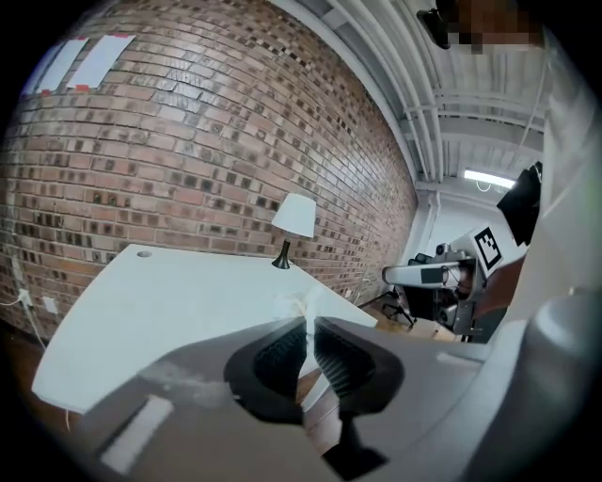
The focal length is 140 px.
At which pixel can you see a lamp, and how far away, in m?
(294, 222), 0.611 m

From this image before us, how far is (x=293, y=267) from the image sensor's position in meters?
0.767

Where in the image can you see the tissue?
(294, 305)

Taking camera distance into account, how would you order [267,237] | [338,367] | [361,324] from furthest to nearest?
1. [267,237]
2. [361,324]
3. [338,367]

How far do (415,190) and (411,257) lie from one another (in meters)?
1.454

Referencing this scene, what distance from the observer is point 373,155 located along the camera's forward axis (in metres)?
1.141

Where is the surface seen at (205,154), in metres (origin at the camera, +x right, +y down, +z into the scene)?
(-0.409, -0.377, 0.451)

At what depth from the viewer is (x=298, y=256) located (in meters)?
0.940

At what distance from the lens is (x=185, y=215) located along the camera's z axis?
48.0 centimetres

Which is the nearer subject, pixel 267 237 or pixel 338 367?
pixel 338 367

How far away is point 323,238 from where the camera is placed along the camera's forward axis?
103.7cm

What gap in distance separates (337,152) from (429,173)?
2.602 metres

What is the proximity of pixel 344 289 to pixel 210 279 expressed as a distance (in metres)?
1.380

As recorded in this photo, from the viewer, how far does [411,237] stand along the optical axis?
110.88 inches

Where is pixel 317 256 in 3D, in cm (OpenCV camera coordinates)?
(9.0, 7.4, 105.6)

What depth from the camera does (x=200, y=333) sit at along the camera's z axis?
0.690 feet

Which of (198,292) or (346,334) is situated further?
(198,292)

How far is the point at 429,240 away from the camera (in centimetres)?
243.3

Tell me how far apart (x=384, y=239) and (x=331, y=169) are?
1391 millimetres
